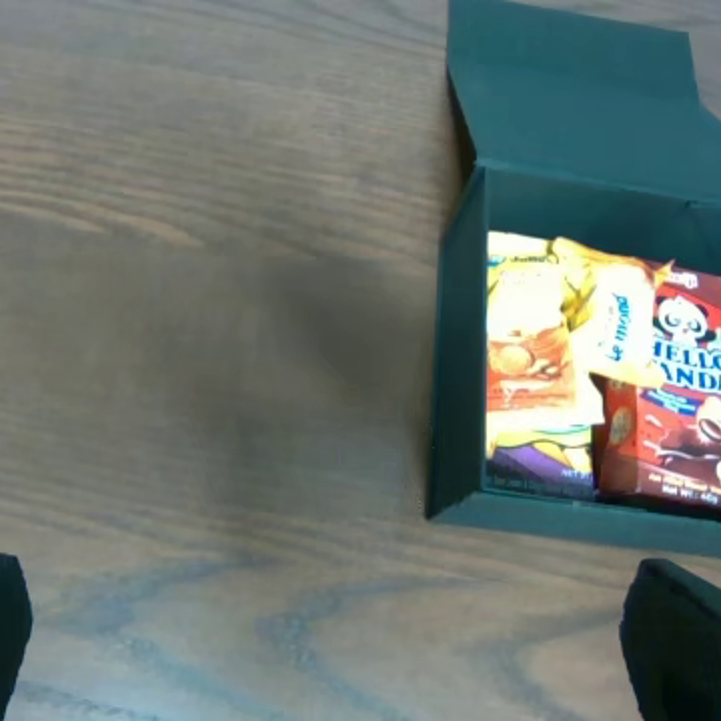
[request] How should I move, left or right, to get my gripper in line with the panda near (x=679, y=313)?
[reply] right
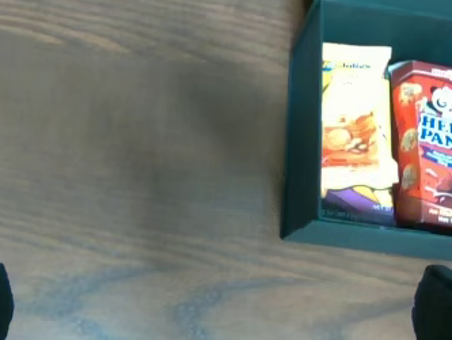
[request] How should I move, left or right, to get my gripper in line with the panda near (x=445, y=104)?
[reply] right
